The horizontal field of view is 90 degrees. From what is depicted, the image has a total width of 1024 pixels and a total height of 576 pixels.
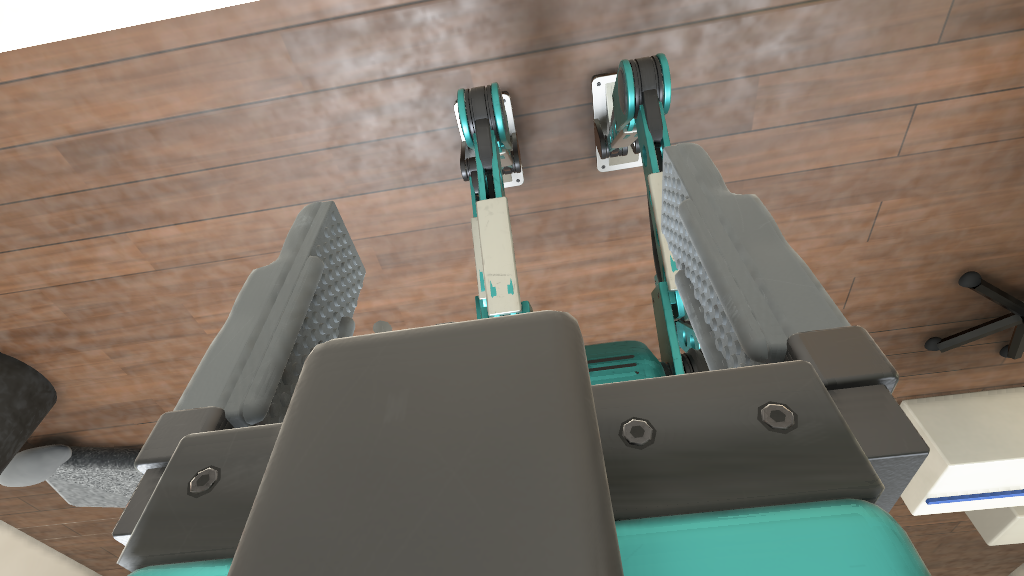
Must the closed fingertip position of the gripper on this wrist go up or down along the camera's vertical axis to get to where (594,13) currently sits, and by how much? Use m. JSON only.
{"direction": "up", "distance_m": 0.482}

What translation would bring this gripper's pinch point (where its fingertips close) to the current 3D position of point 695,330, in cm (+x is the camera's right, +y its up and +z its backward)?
(4.7, -3.3, 3.3)

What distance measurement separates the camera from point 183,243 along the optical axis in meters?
1.270

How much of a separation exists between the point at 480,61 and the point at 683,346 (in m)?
0.654

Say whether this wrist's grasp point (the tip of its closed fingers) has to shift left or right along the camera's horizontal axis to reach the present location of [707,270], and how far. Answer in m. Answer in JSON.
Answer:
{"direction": "right", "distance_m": 0.044}

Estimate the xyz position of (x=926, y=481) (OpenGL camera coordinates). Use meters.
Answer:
(1.358, -0.634, -1.696)

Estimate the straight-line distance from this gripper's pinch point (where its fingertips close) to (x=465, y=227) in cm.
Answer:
111.4

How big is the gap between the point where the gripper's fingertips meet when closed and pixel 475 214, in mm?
857

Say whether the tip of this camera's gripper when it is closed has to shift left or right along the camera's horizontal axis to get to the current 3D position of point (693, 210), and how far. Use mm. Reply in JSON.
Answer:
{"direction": "right", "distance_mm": 45}

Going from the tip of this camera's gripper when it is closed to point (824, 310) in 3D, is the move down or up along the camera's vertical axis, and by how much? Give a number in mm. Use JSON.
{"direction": "down", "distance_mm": 26}

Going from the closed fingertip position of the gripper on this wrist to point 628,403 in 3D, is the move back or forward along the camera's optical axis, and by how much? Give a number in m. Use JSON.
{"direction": "back", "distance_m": 0.085}

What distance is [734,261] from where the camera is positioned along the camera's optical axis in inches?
4.09

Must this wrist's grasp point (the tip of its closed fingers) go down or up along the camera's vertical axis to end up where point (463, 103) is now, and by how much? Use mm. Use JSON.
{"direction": "up", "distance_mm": 204}

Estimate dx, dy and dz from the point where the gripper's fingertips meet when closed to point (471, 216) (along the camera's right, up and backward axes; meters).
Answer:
(-0.094, 0.149, -1.081)

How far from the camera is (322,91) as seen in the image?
1.034 meters

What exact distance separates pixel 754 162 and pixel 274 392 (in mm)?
1248

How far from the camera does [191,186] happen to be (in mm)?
1167

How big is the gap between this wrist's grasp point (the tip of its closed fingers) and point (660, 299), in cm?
44.8

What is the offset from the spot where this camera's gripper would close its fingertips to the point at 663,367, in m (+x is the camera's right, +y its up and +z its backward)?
(0.168, -0.109, -0.406)

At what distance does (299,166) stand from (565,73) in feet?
1.990
